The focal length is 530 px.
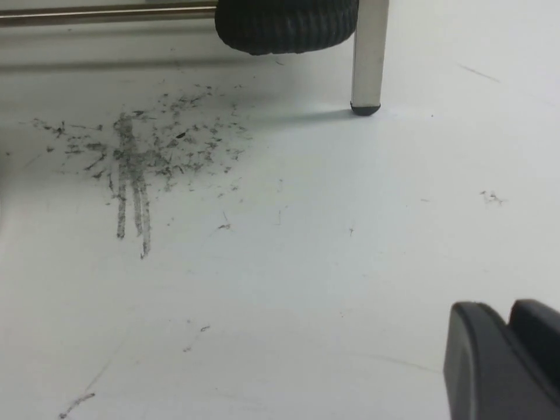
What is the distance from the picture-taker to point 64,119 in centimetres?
40.4

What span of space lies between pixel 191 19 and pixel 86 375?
1.217 feet

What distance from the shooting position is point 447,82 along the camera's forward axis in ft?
1.39

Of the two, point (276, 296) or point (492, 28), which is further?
point (492, 28)

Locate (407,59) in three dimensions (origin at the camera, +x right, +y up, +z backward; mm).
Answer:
(108, 128, -453)

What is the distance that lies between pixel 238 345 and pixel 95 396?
69mm

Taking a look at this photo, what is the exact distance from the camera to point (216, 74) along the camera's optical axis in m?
0.44

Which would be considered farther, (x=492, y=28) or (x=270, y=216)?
(x=492, y=28)

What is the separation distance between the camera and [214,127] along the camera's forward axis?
39.2cm

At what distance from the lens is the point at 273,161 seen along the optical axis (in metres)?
0.36

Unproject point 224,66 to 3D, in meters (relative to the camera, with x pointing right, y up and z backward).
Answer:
(-0.048, 0.123, -0.455)

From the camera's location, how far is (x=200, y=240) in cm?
31.2

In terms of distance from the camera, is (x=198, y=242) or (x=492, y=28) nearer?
(x=198, y=242)

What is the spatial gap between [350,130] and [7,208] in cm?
23.6

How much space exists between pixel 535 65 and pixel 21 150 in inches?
15.94

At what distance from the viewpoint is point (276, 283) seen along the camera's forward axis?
28.7cm

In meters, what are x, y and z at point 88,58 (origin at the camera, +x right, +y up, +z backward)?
(-0.168, 0.134, -0.468)

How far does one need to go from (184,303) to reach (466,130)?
234 mm

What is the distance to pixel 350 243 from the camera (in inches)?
12.03

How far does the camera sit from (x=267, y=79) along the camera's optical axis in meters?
0.44
